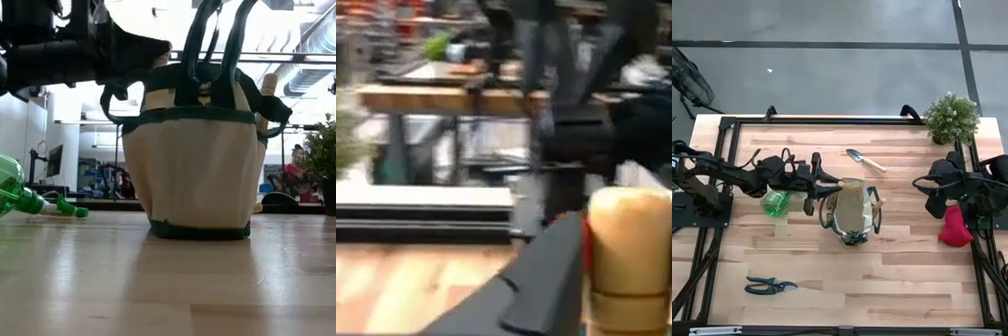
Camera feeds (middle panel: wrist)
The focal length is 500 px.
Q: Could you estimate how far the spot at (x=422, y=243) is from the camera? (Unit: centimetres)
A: Approx. 61.2 centimetres.
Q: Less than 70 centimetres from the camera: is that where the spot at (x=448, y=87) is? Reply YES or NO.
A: NO.
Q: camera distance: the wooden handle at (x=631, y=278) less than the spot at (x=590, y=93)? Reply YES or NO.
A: YES.
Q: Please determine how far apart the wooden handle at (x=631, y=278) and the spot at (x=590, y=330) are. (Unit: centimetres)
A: Approx. 1.5 centimetres.
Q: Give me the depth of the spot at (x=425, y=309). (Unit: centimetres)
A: Approx. 48.6 centimetres.
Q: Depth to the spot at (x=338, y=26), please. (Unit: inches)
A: Approx. 212.8 inches.
